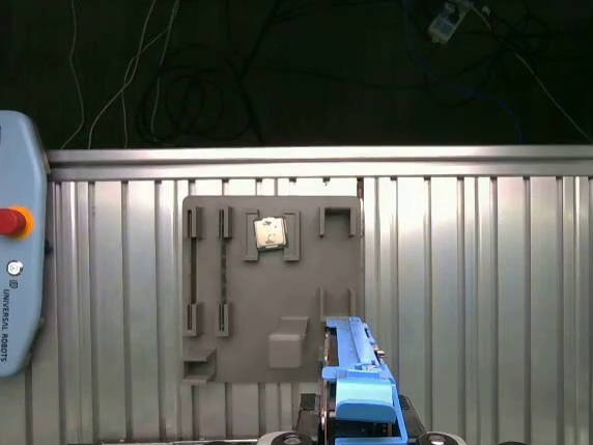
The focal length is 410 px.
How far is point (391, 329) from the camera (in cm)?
49.0
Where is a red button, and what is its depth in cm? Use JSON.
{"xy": [11, 220], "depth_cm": 42.9}
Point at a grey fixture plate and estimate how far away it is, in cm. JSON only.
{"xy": [237, 311], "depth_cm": 47.7}
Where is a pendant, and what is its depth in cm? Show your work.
Pixel: (16, 259)
Edges: (24, 115), (24, 365)
Apparent span = 365 - 115 = 250 px
Actual span ≈ 28.0 cm
Distance from the camera = focal length × actual span / apparent span = 410 × 28.0 / 250 = 45.9 cm
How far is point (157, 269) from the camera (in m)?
0.485
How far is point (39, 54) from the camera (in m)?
1.328
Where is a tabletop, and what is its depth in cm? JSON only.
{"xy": [518, 311], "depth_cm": 49.2}
